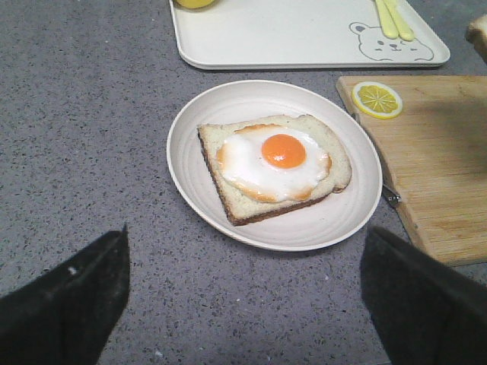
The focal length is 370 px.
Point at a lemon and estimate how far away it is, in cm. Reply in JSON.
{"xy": [374, 98], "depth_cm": 42.8}
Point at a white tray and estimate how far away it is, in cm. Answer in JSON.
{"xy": [230, 34], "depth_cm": 49.1}
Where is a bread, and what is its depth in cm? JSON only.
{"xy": [242, 209], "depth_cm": 30.8}
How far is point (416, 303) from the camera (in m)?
0.081
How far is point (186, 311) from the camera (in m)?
0.268
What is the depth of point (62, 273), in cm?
7.8
